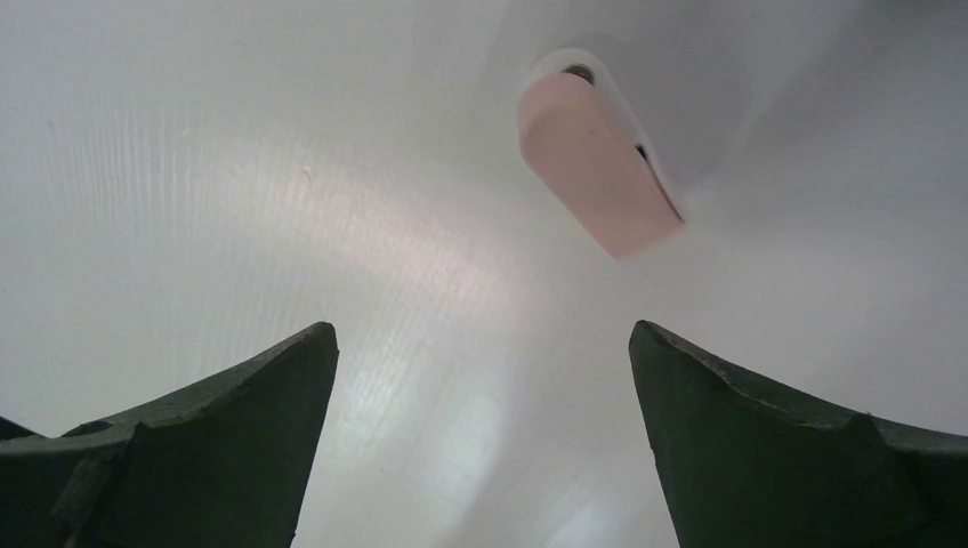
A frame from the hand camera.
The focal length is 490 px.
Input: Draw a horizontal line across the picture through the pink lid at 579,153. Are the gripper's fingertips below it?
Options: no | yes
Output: yes
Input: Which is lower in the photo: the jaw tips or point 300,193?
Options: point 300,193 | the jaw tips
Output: the jaw tips
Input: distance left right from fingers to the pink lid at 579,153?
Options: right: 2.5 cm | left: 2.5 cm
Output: right: 2.5 cm
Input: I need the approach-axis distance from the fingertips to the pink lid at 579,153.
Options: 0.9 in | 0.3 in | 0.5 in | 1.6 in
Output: 0.9 in
